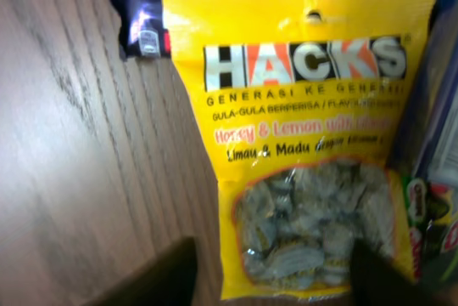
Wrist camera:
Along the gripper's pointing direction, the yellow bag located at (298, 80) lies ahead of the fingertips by 0.044 meters.
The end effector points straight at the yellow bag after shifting 0.012 meters to the right and 0.049 meters up.
